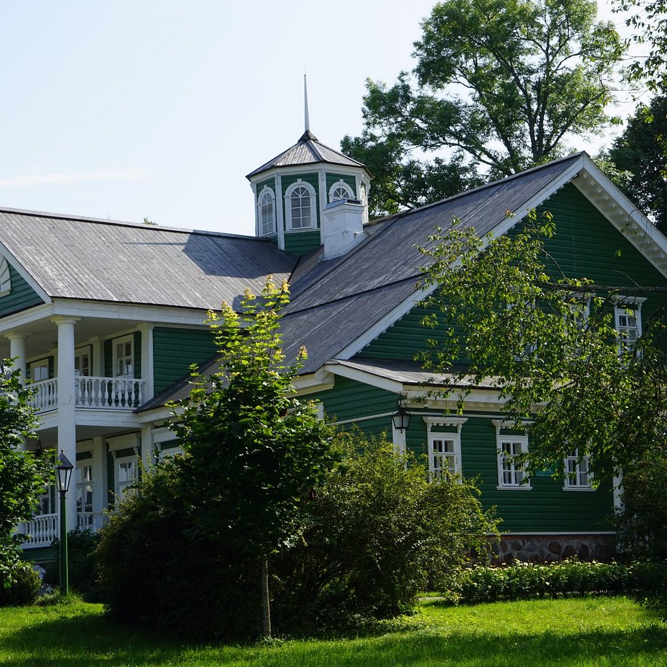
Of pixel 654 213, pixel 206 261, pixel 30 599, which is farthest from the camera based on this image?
pixel 654 213

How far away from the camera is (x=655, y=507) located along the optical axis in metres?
13.5

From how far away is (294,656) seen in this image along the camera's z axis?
529 inches

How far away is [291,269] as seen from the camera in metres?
35.5

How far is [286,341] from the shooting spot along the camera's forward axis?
27.0m

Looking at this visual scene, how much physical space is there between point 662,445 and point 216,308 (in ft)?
54.7

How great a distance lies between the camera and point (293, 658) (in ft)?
43.1

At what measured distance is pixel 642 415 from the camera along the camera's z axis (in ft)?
49.7

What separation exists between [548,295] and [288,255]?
2109 centimetres

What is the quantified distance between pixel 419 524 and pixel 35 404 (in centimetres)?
1562

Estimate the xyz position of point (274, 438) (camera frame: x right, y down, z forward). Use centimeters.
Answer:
(-74, 131, 1510)

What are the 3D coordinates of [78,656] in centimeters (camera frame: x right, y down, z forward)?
(-314, 397, 1489)

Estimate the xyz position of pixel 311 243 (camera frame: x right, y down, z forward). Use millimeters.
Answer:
(-667, -2735, 36831)

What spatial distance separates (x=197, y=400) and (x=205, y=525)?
5.41 feet

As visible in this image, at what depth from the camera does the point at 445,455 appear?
23.1 m

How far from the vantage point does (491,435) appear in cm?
2385

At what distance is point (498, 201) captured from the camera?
92.5ft

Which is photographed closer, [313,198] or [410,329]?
[410,329]

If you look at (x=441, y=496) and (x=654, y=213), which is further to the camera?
(x=654, y=213)

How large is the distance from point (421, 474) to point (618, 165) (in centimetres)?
2831

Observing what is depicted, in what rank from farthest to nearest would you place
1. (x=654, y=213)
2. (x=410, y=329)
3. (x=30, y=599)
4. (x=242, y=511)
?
(x=654, y=213) > (x=410, y=329) > (x=30, y=599) > (x=242, y=511)

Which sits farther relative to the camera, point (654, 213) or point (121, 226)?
point (654, 213)

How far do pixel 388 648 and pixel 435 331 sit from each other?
40.4ft
